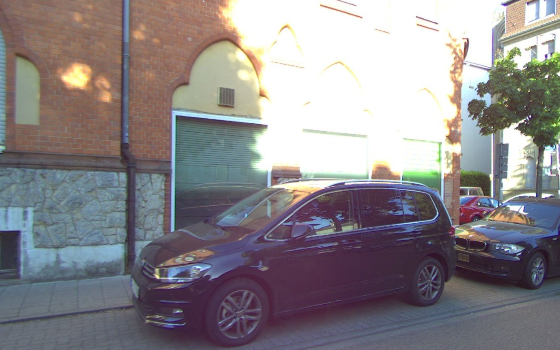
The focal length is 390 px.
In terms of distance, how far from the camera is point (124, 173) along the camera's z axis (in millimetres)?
6807

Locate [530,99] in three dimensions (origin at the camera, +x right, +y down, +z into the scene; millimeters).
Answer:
(9367, -2704, 14008)

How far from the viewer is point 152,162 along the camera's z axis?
7.09m

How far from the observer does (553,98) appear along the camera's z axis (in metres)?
13.9

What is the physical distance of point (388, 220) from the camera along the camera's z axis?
15.6 feet

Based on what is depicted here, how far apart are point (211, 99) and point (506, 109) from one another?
11782mm

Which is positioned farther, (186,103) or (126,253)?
(186,103)

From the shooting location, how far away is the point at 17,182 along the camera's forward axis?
598cm

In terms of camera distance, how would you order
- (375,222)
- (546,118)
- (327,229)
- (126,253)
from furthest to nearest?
1. (546,118)
2. (126,253)
3. (327,229)
4. (375,222)

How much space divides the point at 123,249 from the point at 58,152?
70.5 inches

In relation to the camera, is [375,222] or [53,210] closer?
[375,222]

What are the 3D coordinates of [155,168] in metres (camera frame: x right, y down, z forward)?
(-2.20, -0.10, 7.06)

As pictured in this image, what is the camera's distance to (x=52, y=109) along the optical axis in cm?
625

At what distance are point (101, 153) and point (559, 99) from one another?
16.0 meters

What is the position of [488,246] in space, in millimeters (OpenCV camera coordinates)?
(3497, 1160, 6252)

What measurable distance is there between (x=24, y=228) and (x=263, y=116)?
14.8 ft

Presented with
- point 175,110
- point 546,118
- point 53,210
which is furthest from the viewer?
point 546,118

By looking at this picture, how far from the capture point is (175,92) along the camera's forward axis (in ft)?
24.3

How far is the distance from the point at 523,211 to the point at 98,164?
27.5 ft

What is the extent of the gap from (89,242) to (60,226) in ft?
1.54

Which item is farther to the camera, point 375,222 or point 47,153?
point 47,153

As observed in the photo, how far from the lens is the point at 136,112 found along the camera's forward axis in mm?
6970

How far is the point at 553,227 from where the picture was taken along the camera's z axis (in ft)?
21.4
